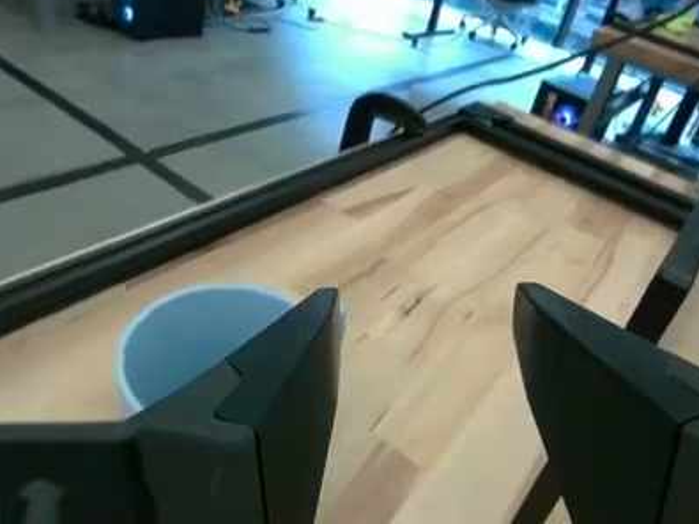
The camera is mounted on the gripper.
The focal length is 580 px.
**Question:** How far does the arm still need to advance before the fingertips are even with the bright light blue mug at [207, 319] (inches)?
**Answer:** Approximately 5.3 in.

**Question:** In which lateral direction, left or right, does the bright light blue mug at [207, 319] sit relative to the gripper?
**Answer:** Easy: left.

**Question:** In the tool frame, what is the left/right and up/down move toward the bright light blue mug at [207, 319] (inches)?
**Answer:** It's 3.4 in to the left and 3.2 in down in the gripper's frame.

